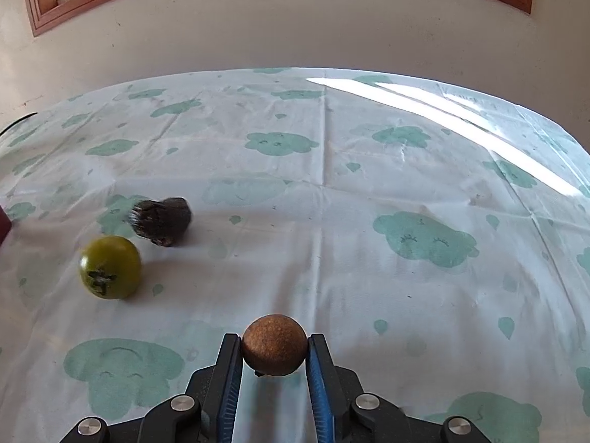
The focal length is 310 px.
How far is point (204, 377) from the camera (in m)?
0.09
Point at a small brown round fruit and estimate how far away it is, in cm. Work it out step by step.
Pixel: (273, 344)
Edges: (241, 345), (307, 345)
Apparent size = 307 − 241 = 66 px
Physical size ≈ 2.4 cm
Depth = focal length × physical size / apparent size = 310 × 2.4 / 66 = 11.3 cm
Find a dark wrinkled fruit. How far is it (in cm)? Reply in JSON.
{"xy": [163, 223], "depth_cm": 16.8}
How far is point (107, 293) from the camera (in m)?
0.15
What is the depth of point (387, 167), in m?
0.23
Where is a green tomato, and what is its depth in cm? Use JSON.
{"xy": [110, 266], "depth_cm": 14.6}
